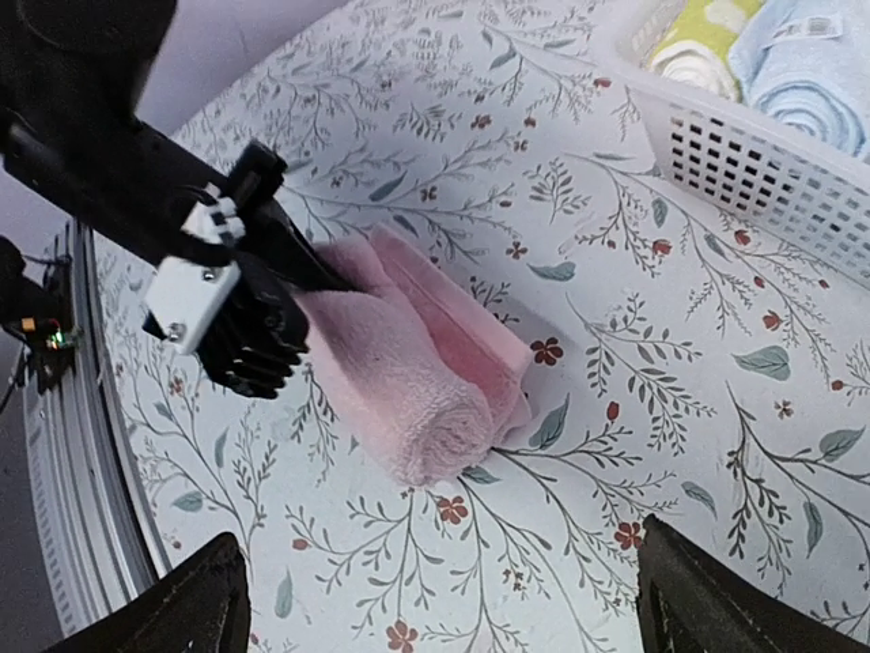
The pink towel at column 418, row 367 lies ahead of the gripper tips, along the gripper axis, by nine centimetres.
